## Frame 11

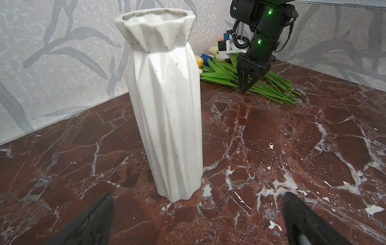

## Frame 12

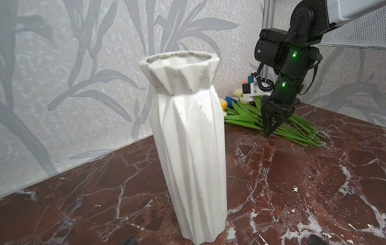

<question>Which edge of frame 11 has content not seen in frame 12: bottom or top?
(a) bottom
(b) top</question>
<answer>(a) bottom</answer>
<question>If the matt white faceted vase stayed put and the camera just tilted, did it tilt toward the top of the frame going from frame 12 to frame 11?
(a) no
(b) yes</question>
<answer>(a) no</answer>
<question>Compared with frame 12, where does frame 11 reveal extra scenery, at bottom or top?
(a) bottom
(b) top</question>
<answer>(a) bottom</answer>
